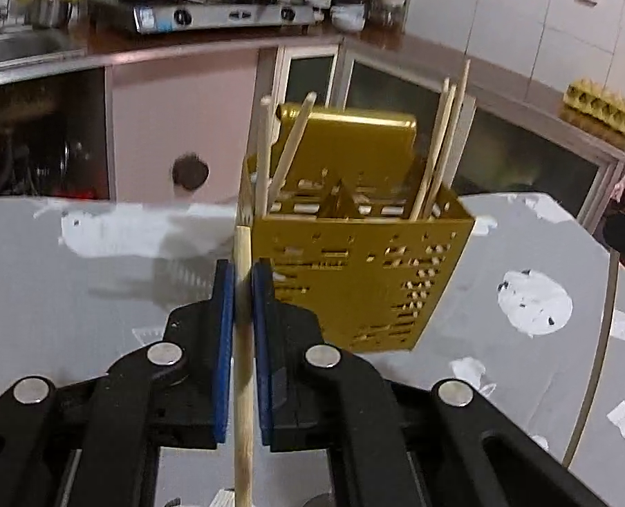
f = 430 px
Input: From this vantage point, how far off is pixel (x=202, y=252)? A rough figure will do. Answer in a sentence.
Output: The depth is 0.4m.
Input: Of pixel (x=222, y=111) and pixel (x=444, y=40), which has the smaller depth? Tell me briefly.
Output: Closer: pixel (x=222, y=111)
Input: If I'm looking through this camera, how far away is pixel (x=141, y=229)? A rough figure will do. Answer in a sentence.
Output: The depth is 0.4m.
